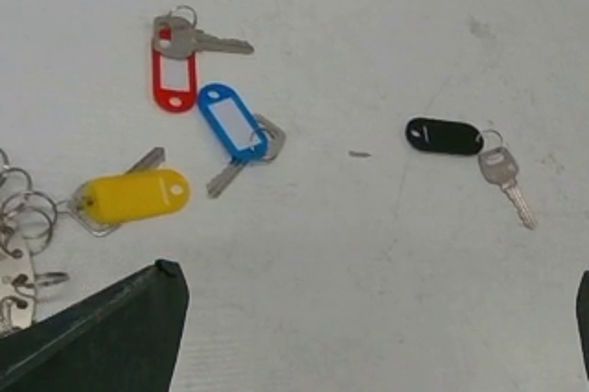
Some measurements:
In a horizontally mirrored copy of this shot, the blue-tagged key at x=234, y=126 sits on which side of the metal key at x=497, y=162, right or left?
right
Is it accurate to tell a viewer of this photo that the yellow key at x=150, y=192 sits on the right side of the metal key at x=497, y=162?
no
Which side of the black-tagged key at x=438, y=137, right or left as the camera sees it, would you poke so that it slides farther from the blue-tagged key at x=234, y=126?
left
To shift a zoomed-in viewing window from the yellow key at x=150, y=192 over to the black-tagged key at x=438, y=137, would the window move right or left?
right
